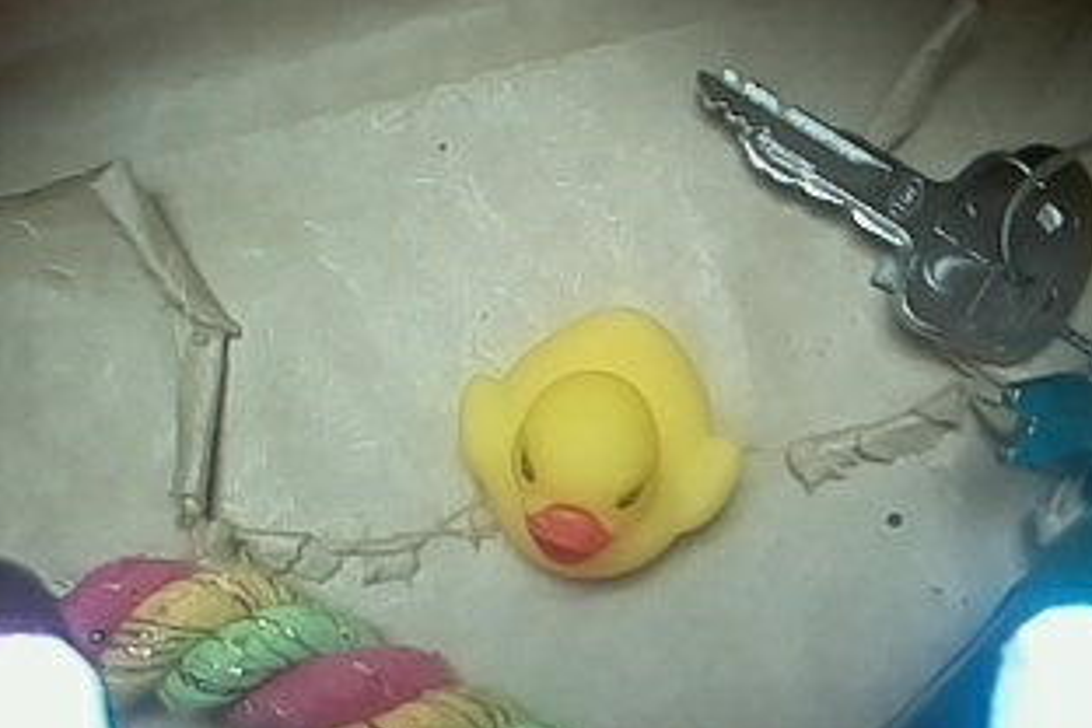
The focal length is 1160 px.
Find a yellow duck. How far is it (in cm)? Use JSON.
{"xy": [600, 460], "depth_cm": 13.4}
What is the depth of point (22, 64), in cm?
17.1
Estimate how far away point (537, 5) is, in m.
0.173
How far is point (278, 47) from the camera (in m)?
0.173
